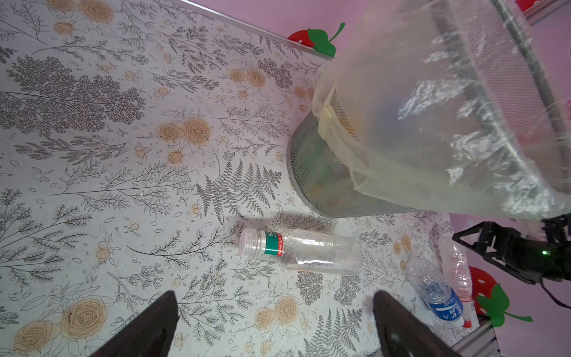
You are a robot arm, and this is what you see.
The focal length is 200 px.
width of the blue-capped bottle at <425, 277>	5.9 cm
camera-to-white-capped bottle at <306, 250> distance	29.5 cm
